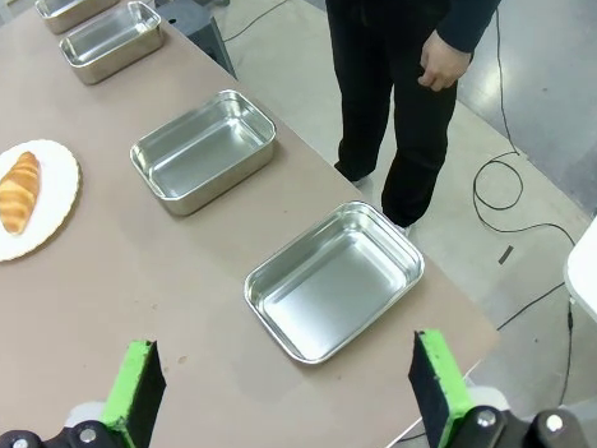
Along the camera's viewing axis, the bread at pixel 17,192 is 594 mm out.
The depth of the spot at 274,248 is 581 mm.
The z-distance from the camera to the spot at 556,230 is 1563 mm.
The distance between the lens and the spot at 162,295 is 552 mm.
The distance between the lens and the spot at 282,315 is 538 mm.
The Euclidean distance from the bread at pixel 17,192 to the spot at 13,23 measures 618 mm.
